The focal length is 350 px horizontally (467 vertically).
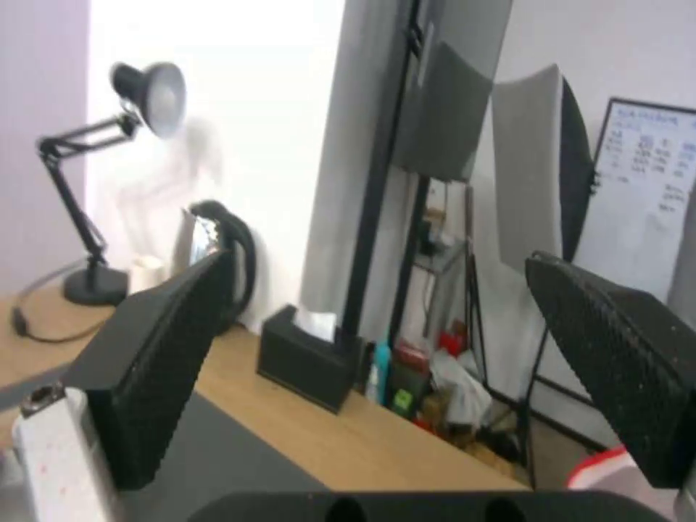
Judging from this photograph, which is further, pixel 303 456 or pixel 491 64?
pixel 491 64

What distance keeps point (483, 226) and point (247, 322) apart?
2.35 meters

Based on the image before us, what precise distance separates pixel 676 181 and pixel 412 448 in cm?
225.0

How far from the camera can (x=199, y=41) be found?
34.41 inches

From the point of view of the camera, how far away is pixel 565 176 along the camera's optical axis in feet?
4.65

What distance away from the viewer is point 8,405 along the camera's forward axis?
1.742 feet

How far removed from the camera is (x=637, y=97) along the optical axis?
91.13 inches

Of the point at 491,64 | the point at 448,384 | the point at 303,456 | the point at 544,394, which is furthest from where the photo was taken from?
the point at 544,394

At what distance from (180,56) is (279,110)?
0.33 m

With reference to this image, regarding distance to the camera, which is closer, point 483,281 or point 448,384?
point 448,384

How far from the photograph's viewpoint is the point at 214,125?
2.894 ft

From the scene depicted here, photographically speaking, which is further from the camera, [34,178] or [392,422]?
[34,178]

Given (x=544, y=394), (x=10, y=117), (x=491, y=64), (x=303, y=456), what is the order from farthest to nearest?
(x=544, y=394), (x=491, y=64), (x=10, y=117), (x=303, y=456)

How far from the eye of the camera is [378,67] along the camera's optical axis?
950 mm

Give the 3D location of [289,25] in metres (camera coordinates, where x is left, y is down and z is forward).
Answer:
(0.139, -0.396, 0.776)

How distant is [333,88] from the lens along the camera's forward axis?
2.547ft

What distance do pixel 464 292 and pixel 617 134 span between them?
4.364 feet

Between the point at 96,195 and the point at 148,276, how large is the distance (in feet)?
1.49

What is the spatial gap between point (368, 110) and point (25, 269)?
1.07 meters

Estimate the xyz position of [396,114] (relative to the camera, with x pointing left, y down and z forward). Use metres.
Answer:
(-0.113, -0.277, 0.874)

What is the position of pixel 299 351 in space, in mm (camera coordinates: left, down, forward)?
(106, 138, 720)

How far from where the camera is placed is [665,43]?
2236 mm

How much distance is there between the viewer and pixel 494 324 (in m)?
2.88
